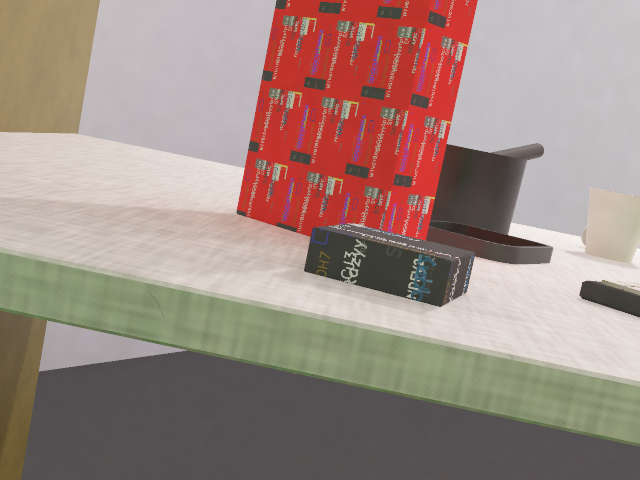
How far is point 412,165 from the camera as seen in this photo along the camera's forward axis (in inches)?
25.56

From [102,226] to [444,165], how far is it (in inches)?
22.55

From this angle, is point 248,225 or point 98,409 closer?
point 248,225

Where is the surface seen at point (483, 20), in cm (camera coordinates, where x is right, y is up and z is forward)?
(77.8, 104.4, 419.5)

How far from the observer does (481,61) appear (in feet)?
13.78

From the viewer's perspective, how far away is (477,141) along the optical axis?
420.7 centimetres

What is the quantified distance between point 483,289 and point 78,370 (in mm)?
2839

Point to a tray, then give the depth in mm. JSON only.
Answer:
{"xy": [487, 247], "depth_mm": 778}

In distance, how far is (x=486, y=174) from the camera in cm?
103.1

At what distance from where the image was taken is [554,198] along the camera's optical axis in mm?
3995

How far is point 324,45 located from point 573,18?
140.24 inches

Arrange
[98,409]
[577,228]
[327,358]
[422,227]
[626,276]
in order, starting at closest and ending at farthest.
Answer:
1. [327,358]
2. [422,227]
3. [626,276]
4. [98,409]
5. [577,228]

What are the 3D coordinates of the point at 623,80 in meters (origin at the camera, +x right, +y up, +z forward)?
(1.317, 0.692, 3.829)

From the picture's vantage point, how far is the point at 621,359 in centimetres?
44.6

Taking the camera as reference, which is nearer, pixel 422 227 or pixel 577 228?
pixel 422 227

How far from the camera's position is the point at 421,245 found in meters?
0.53

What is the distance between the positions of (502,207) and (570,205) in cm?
304.0

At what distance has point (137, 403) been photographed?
2999mm
